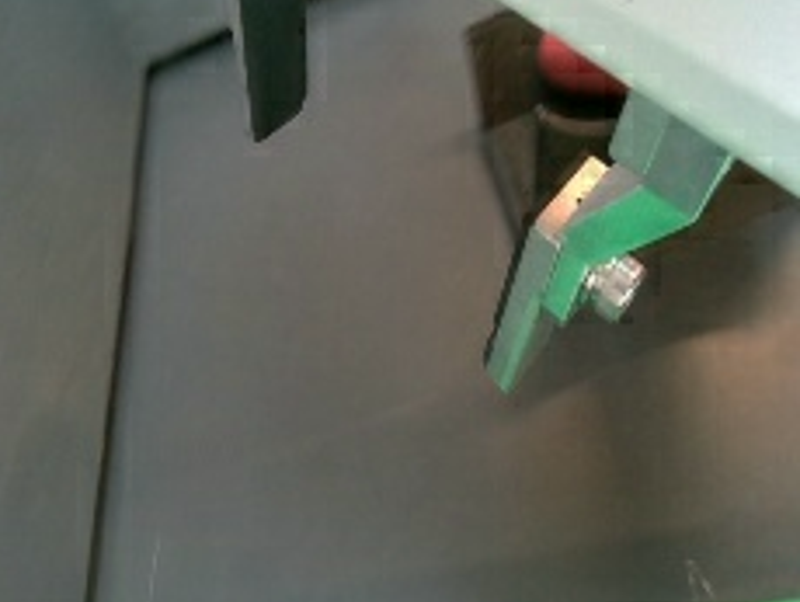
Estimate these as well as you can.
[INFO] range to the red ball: 25.0 centimetres.
